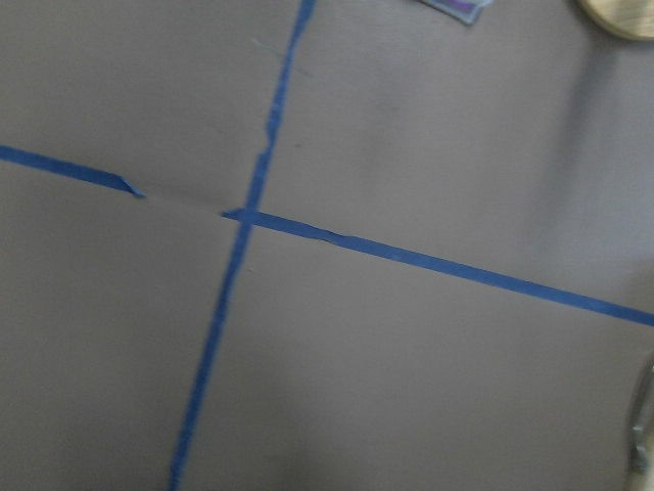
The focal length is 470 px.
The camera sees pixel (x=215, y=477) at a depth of 35 centimeters.
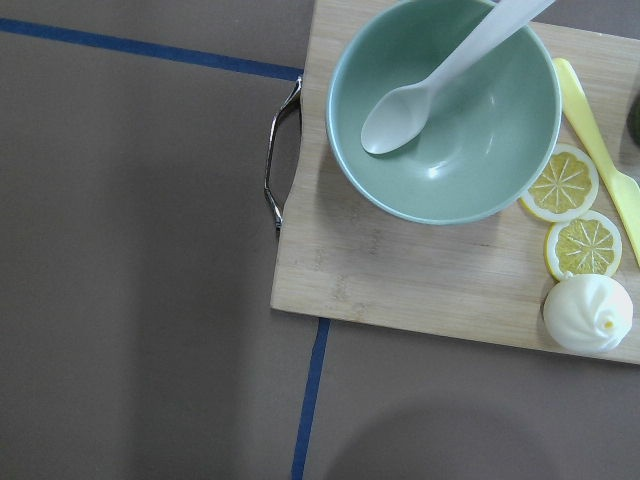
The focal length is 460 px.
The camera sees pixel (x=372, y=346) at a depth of 36 centimeters.
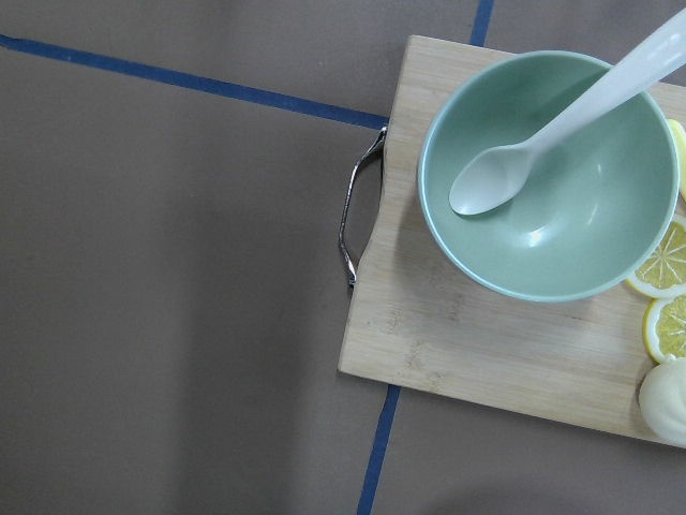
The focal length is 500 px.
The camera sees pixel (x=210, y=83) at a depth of 36 centimeters.
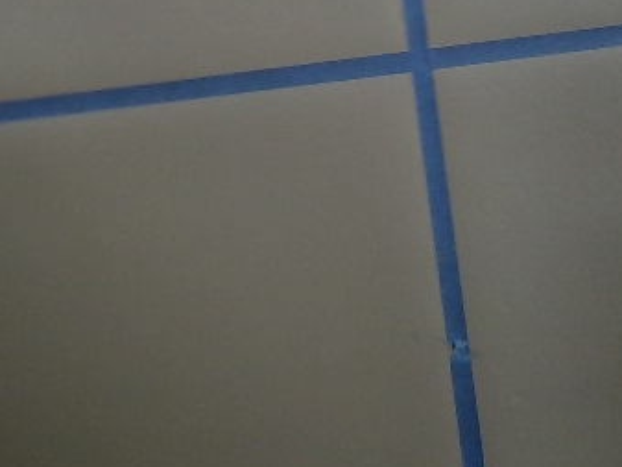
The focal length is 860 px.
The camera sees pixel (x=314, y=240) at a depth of 40 centimeters.
